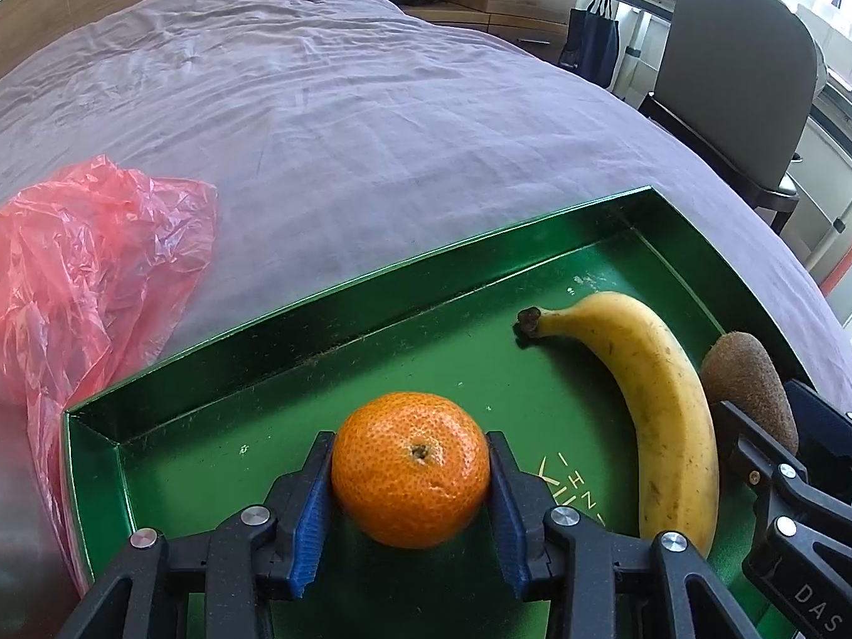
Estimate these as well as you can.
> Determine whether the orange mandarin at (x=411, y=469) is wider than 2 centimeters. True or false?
true
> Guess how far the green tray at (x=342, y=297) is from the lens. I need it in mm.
The camera sees the green tray at (x=342, y=297) at a depth of 131 millimeters.
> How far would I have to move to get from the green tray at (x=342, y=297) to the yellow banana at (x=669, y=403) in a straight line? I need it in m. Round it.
As the crow flies, the green tray at (x=342, y=297) to the yellow banana at (x=669, y=403) is 0.12 meters.
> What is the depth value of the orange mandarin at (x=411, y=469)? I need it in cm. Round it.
The distance from the camera to the orange mandarin at (x=411, y=469) is 9 centimeters.
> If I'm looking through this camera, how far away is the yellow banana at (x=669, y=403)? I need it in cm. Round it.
Along the camera's viewing axis, the yellow banana at (x=669, y=403) is 11 centimeters out.
